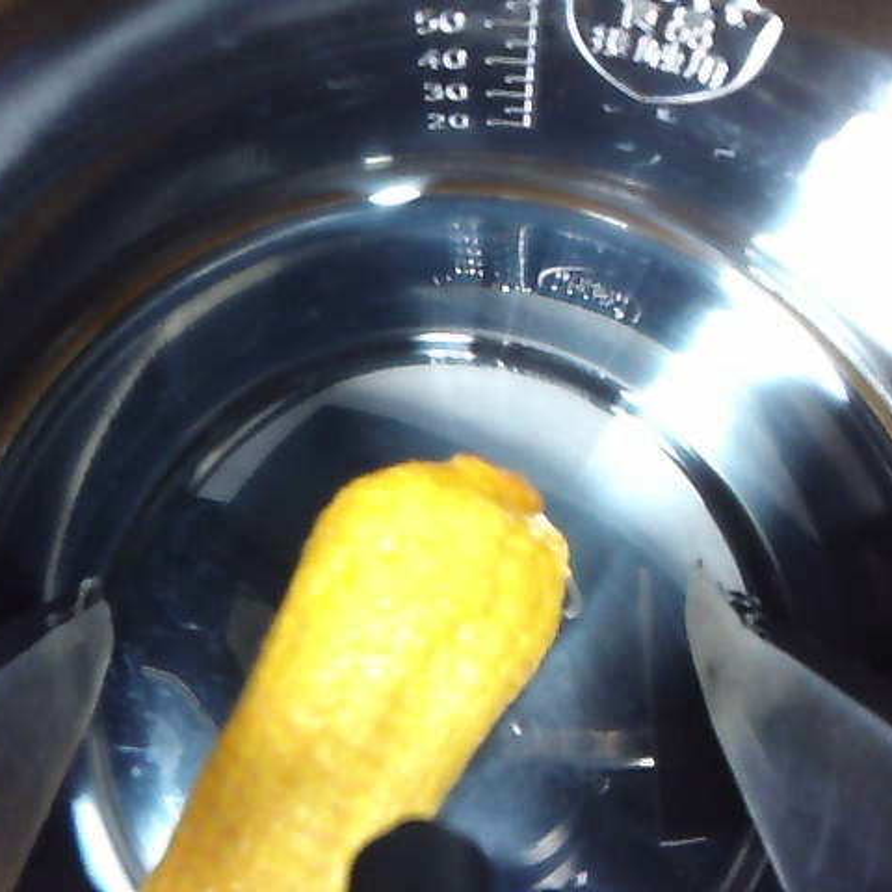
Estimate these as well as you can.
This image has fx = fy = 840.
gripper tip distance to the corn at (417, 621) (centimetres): 2.3
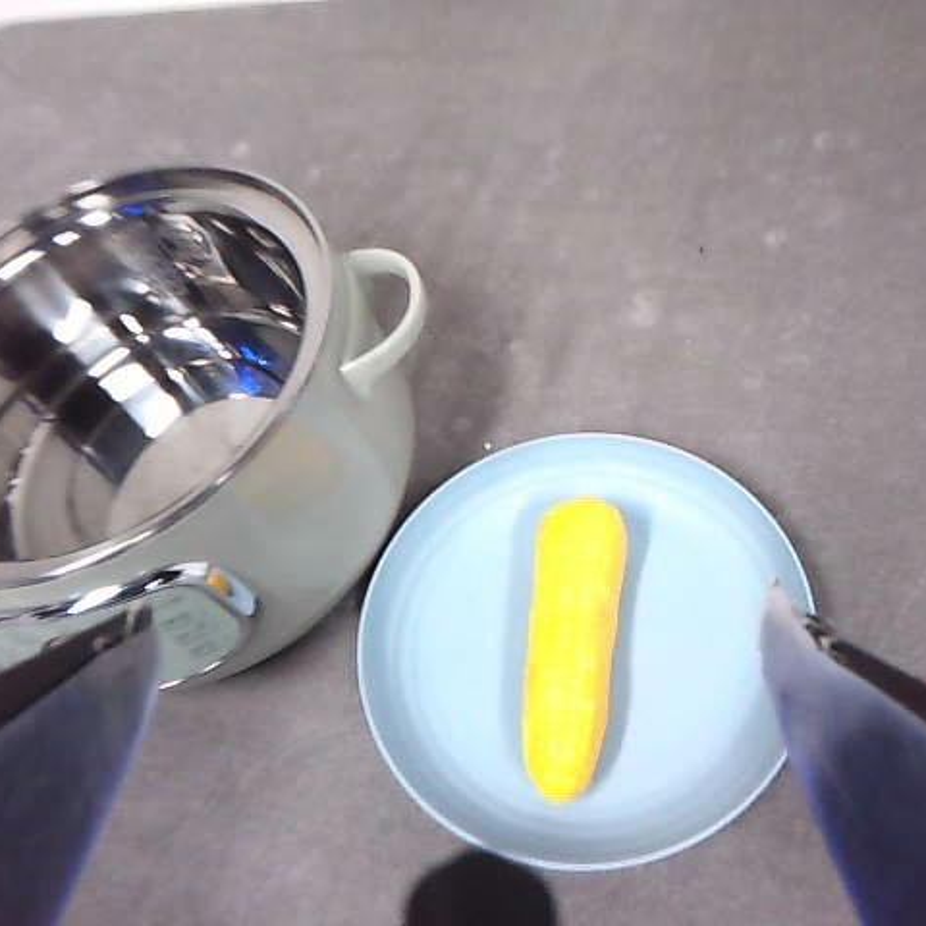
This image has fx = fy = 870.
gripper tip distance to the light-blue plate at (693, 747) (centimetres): 26.6
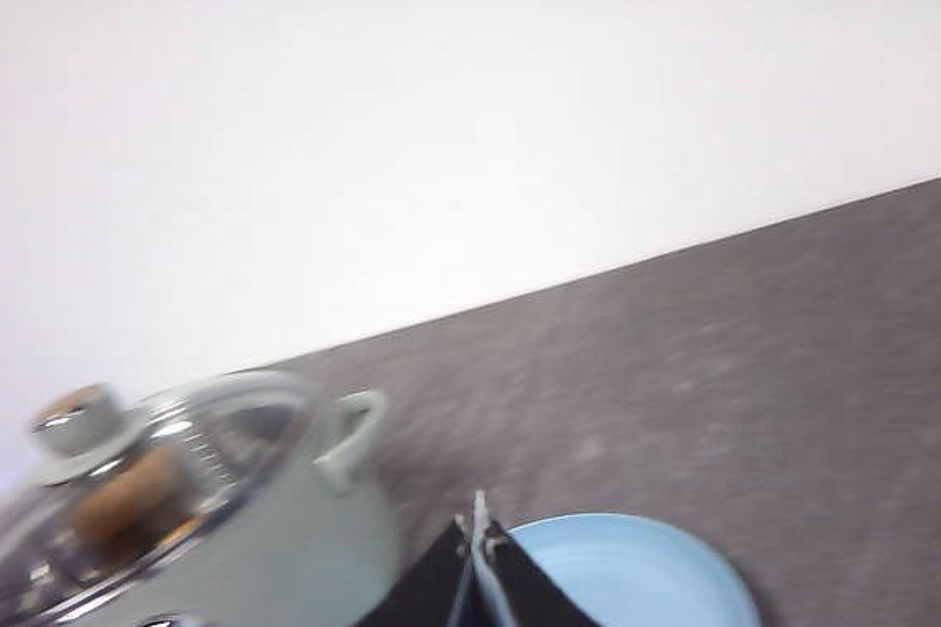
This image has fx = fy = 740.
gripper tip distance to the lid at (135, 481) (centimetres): 34.6
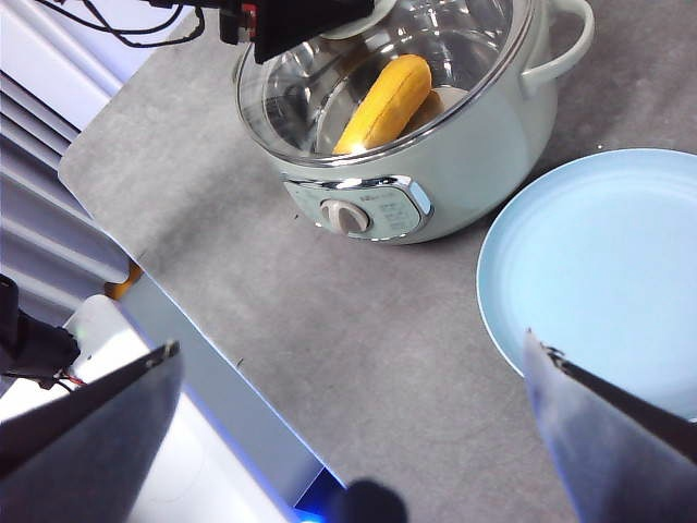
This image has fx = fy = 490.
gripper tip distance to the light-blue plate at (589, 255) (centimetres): 29.3
